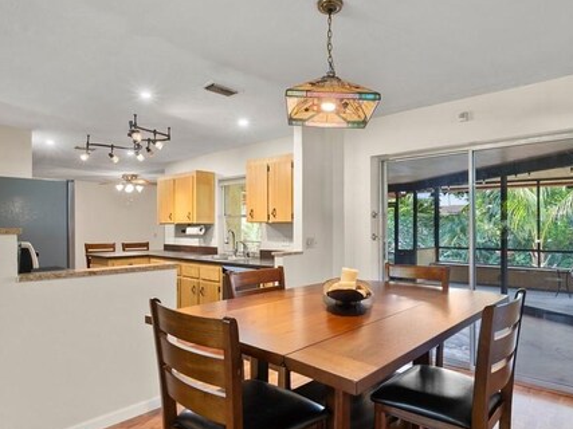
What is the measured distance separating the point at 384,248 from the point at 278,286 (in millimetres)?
1893

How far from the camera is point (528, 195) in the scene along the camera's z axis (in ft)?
10.3

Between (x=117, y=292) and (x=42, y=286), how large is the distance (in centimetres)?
43

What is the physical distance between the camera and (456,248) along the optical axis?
11.7ft

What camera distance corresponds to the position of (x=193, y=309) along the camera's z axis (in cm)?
192

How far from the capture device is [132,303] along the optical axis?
2605 millimetres

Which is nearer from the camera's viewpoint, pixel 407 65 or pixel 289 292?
pixel 289 292

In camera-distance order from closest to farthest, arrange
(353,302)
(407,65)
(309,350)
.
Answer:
(309,350)
(353,302)
(407,65)

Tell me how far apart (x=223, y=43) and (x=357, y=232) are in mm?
2367

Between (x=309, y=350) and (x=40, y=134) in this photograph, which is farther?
(x=40, y=134)

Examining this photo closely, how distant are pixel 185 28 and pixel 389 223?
2.72 meters

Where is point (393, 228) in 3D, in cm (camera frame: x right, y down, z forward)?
(115, 16, 403)

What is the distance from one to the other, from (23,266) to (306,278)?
2.41 m

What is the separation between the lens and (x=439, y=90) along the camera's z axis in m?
3.17

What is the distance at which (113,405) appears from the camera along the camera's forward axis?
251 cm

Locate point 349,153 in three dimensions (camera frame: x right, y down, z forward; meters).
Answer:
(0.69, -0.66, 4.15)

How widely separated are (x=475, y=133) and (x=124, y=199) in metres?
8.02

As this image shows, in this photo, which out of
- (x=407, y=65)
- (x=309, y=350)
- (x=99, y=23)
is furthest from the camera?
(x=407, y=65)

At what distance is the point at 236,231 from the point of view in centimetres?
567

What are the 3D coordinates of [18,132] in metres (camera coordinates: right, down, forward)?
(-3.02, -0.92, 4.45)

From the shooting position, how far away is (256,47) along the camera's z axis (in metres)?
2.43

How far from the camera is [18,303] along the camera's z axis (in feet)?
7.13

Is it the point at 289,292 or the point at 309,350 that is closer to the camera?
the point at 309,350
